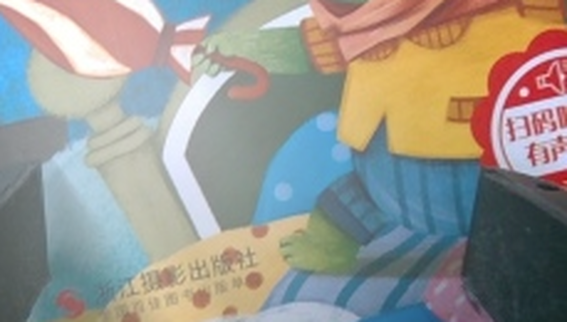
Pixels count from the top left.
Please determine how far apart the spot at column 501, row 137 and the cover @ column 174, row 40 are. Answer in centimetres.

6.8 cm.

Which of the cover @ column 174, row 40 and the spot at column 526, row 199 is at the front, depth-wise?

The spot at column 526, row 199.

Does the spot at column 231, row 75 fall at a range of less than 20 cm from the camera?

Yes.

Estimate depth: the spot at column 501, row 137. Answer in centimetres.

11.5 cm.

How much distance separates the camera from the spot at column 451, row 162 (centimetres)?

11.3 cm.

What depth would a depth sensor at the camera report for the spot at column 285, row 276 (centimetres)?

10.9 cm.

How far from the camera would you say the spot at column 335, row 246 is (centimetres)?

11.1 cm.

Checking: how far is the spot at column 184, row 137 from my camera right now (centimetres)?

10.6 cm.

